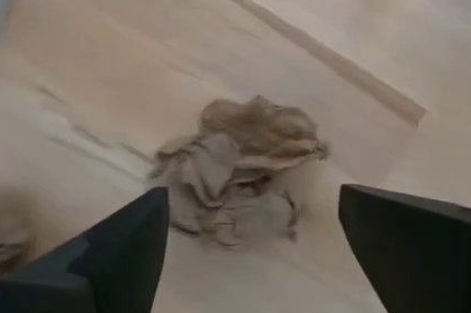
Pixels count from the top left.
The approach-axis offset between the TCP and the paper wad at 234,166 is 3.5 cm.
